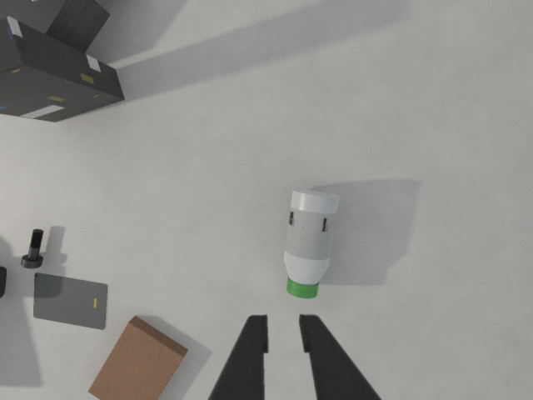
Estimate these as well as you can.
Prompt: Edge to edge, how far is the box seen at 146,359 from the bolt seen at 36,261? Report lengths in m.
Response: 0.115 meters

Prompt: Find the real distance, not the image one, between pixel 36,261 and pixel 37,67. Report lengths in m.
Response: 0.220 meters

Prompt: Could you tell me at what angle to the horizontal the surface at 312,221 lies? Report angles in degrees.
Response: 1°

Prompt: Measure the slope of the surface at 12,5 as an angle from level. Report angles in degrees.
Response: 0°

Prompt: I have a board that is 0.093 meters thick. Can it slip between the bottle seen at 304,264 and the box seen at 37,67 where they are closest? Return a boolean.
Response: true

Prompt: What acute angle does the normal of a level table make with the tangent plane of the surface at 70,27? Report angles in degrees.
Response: 0°

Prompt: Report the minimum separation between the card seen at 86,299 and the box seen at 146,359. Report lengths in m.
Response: 0.022 meters

